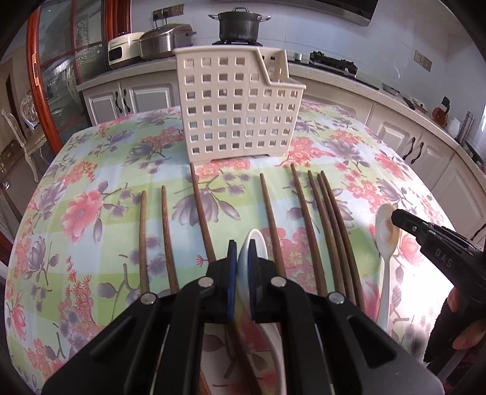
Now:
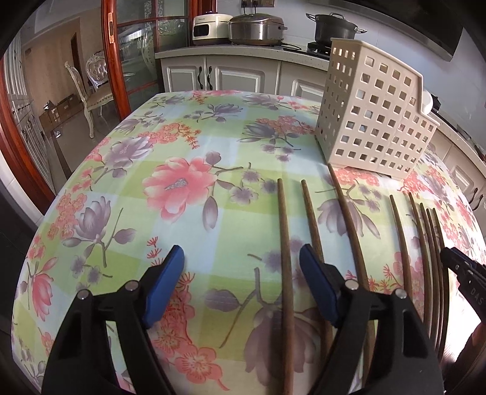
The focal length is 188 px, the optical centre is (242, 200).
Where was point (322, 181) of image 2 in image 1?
[183, 181]
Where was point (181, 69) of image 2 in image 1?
[101, 97]
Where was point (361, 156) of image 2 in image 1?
[221, 147]
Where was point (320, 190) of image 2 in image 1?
[179, 190]
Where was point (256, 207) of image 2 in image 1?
[125, 219]
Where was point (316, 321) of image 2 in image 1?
hidden
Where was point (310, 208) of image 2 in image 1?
[164, 209]
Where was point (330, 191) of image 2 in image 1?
[189, 188]
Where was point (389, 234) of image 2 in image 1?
[253, 213]
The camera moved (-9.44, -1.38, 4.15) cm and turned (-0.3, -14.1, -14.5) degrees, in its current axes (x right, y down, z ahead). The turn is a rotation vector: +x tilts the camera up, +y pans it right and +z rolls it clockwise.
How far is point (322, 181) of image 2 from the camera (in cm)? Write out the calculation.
Same point in image 1: (183, 181)
Lens distortion: too large to triangulate
Estimated depth ≈ 18.7 cm
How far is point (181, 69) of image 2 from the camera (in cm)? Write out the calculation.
Same point in image 1: (101, 97)
Lens distortion: too large to triangulate
Estimated depth ≈ 80.9 cm
